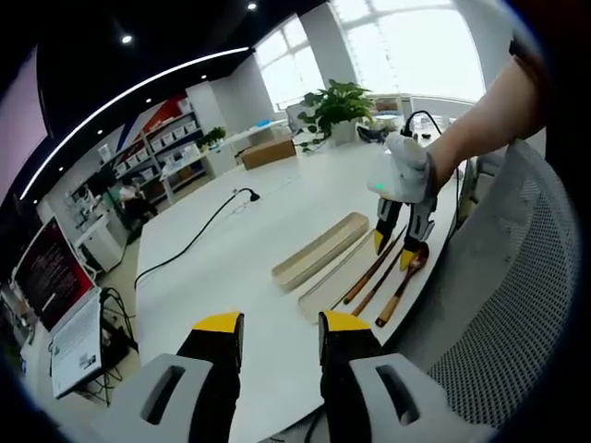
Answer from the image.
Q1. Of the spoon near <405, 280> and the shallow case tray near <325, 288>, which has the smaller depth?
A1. the spoon

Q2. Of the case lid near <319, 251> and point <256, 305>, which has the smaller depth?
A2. point <256, 305>

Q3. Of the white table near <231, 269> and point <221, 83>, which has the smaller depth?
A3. the white table near <231, 269>

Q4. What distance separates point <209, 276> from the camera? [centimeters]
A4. roughly 44.0 cm

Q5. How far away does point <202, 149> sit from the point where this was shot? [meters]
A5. roughly 3.094 m

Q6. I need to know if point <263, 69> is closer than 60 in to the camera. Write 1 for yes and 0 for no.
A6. 0

